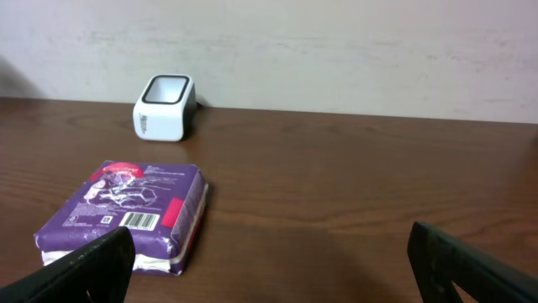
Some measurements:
As seen from the wrist camera, should the purple pack be pushed left or right so that it lines up with the gripper?

right

what side of the barcode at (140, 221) is the gripper on, horizontally speaking, in this image?

right

Does 20 cm of forward motion undershoot the barcode, in terms of where the gripper's fingertips end up?

no

